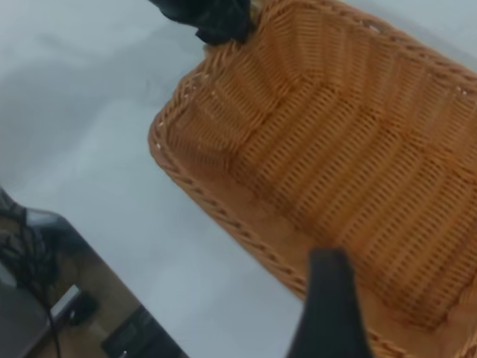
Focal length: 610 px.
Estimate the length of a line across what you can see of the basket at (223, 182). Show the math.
Physical span ~ 20.8 cm
Edge pixels: (284, 284), (456, 62)
Span in pixels = sqrt((456 - 284)**2 + (284 - 62)**2) = 281 px
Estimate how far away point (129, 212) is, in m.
0.563
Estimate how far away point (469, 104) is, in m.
0.459
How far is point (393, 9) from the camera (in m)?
0.583
